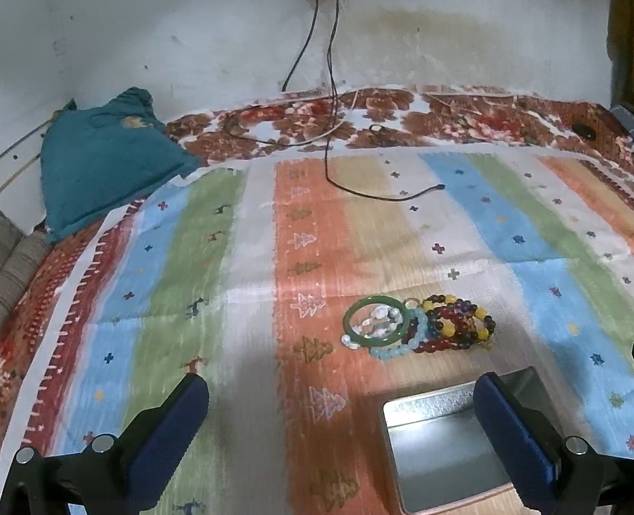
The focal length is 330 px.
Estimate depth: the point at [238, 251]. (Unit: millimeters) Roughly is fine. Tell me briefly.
Roughly 472 millimetres.
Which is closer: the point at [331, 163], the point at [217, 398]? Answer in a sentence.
The point at [217, 398] is nearer.
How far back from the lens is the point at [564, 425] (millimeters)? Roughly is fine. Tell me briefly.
Around 221 millimetres.
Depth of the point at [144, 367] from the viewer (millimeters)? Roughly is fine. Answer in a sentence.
That's 332 millimetres.
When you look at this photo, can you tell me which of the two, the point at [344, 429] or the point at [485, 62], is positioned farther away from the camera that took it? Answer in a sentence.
That's the point at [485, 62].
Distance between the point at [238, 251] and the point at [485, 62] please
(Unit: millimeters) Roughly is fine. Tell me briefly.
Straight line: 1017 millimetres.
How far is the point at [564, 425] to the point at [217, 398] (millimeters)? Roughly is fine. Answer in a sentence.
I get 356 millimetres.
